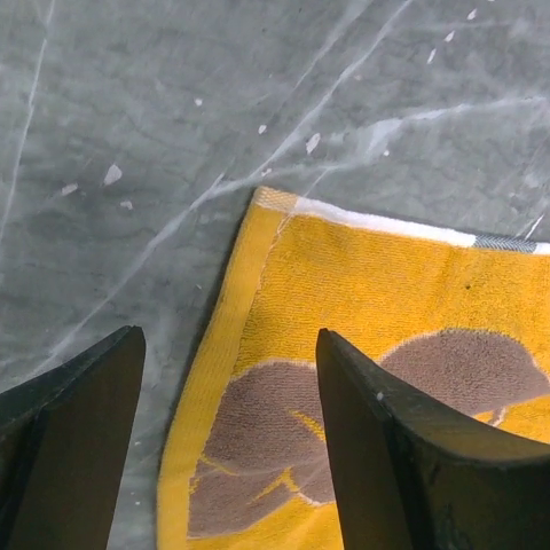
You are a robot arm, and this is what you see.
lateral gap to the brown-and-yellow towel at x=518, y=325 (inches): right: 6
